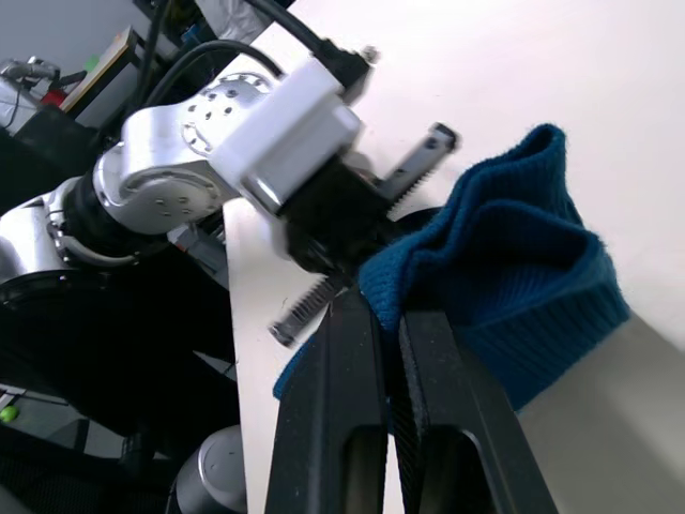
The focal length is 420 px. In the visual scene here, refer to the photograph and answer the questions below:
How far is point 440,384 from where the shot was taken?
62 millimetres

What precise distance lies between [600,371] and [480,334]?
87 mm

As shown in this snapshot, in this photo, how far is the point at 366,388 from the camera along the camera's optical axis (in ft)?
0.203

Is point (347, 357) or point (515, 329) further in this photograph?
point (515, 329)

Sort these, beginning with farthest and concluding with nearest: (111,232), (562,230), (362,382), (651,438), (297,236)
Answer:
(111,232), (297,236), (651,438), (562,230), (362,382)

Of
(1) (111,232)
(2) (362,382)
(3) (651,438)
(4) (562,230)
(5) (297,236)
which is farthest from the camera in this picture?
(1) (111,232)

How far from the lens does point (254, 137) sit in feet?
0.458

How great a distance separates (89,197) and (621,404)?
11.13 inches

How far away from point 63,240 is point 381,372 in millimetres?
276

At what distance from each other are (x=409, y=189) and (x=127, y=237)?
0.184 metres

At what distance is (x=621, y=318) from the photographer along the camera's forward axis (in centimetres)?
11.2

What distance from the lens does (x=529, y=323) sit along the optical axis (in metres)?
0.092

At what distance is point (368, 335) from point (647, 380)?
12.1 cm

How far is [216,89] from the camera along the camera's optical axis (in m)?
0.221

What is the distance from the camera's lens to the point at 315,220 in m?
0.168

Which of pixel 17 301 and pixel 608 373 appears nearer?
pixel 608 373

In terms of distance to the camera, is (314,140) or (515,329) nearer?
(515,329)

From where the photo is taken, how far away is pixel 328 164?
15.1 cm

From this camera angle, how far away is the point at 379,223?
173 millimetres

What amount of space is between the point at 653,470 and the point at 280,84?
0.552 ft

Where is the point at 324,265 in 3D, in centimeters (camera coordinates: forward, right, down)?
(18.5, -0.7, 0.4)

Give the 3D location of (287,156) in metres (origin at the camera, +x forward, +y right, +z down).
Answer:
(0.144, -0.018, -0.034)

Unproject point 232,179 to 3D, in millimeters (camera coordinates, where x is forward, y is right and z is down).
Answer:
(143, -37, -26)
